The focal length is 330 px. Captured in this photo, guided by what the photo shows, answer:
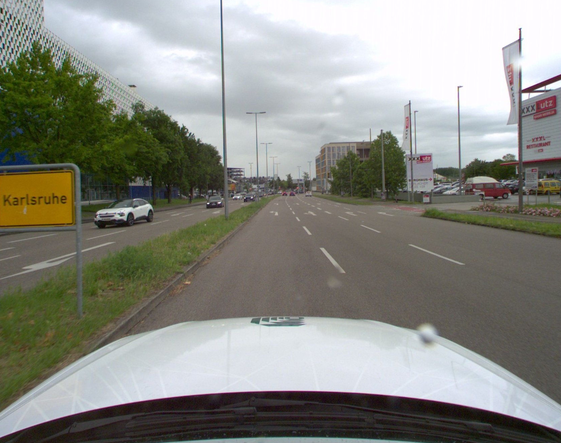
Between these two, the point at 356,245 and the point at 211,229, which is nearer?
the point at 356,245

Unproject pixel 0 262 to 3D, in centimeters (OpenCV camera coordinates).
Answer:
(-681, 98, 789)

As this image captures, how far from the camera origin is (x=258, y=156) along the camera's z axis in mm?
43048

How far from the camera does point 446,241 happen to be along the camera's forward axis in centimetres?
1073

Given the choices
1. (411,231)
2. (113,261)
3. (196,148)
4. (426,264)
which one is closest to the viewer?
(113,261)

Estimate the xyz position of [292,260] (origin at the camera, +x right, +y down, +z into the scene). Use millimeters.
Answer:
(262, 865, 7630)

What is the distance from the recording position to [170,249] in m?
7.89

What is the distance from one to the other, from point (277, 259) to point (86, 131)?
27.4 m

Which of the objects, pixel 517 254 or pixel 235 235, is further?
pixel 235 235

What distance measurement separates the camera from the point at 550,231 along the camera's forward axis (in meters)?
12.1

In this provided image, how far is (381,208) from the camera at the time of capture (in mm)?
32319

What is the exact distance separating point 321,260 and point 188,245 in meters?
3.49

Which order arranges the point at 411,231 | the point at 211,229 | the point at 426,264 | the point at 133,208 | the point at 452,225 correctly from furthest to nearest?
the point at 133,208 → the point at 452,225 → the point at 411,231 → the point at 211,229 → the point at 426,264

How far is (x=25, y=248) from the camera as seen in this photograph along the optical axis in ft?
34.6

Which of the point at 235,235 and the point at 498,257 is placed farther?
the point at 235,235

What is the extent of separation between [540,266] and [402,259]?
2.68 m

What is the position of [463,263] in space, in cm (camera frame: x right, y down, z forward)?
(404, 89, 741)

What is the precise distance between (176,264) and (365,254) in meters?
4.77

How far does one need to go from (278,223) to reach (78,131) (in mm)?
21561

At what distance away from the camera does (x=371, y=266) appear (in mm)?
7028

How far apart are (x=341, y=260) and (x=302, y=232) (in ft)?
17.5

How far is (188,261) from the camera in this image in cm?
675

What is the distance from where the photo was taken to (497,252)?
28.6 feet
